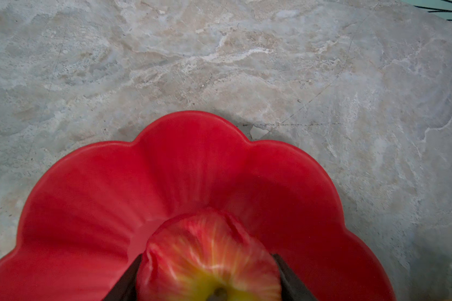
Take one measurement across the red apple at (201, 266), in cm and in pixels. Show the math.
Physical size ≈ 5.5 cm
Opposite edges: (140, 266), (277, 266)
Apparent size = 277 - 140 = 137 px
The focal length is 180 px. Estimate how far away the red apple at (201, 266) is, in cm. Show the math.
Distance = focal length · physical size / apparent size = 180 · 5.5 / 137 = 7.2 cm
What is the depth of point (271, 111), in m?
0.210
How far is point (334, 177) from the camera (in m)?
0.195
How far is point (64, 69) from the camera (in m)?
0.198
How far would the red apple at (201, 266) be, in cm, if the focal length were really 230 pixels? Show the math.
Distance = focal length · physical size / apparent size = 230 · 5.5 / 137 = 9.2 cm
